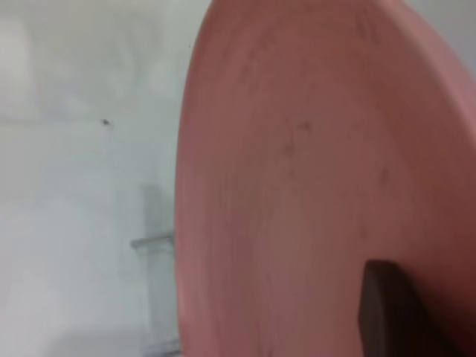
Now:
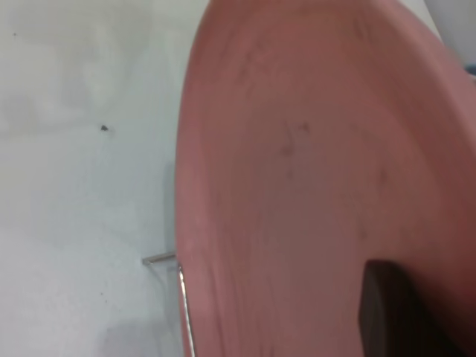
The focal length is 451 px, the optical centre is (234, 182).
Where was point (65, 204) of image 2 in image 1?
[67, 184]
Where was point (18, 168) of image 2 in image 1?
[28, 149]
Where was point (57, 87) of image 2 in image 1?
[67, 82]
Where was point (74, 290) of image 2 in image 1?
[69, 258]
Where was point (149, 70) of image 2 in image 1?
[148, 75]
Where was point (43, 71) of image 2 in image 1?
[56, 67]
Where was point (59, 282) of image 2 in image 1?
[57, 250]
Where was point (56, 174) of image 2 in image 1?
[61, 157]
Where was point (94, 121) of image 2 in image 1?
[97, 115]
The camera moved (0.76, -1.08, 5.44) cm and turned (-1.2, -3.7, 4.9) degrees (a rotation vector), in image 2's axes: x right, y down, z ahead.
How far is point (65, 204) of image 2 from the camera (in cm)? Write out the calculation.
Same point in image 1: (67, 184)
Lens distortion: small
Corrected for the turn = (67, 184) rotated by (1.2, 3.7, -4.9) degrees = (100, 187)
Shift in x = 100 - 65 = 35 px
Pixels from centre = 100 - 234 = -134 px
Depth = (focal length × move right - pixels from centre × move ahead) / shift = (451 × 0.76 - (-134) × 5.44) / 35 = (342.76 - (-728.96)) / 35 = 1071.72 / 35 = 30.6 cm
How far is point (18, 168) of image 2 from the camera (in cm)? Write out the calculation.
Same point in image 1: (28, 149)
Lens distortion: small
Corrected for the turn = (28, 149) rotated by (1.2, 3.7, -4.9) degrees = (60, 157)
Shift in x = 60 - 18 = 42 px
Pixels from centre = 60 - 234 = -174 px
Depth = (focal length × move right - pixels from centre × move ahead) / shift = (451 × 0.76 - (-174) × 5.44) / 42 = (342.76 - (-946.56)) / 42 = 1289.32 / 42 = 30.7 cm
